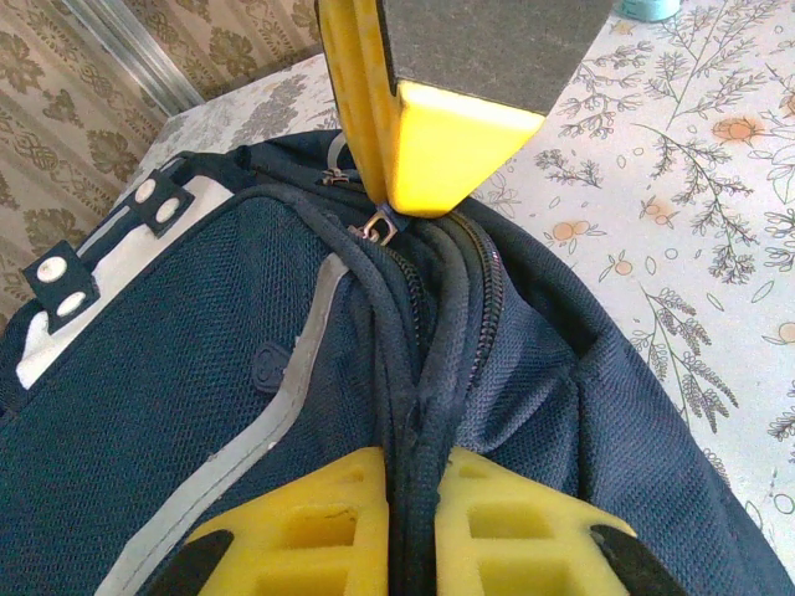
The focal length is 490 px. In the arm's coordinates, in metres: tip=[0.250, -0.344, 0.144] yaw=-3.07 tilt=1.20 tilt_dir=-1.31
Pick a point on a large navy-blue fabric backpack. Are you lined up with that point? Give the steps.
Large navy-blue fabric backpack: at (155, 409)
Where the gripper would land if lowered vertically: (411, 475)
Offset right in the picture ≈ -0.087 m
Offset up in the picture ≈ 0.035 m
Picture right, in the arm's axes = (cos(yaw), sin(yaw)) = (cos(-3.07), sin(-3.07)) = (-0.997, -0.072)
Picture up, in the arm's axes = (-sin(yaw), cos(yaw)) = (0.072, -0.997)
Move = offset right · picture right + offset up · picture up = -0.087 · (-0.997, -0.072) + 0.035 · (0.072, -0.997) = (0.089, -0.029) m
Target = tip + move = (0.250, -0.344) + (0.089, -0.029) = (0.339, -0.373) m
Length of the move = √(0.089² + (-0.029)²) = 0.094 m
Lined up (within 0.02 m)? 0.094 ≥ 0.02, so no
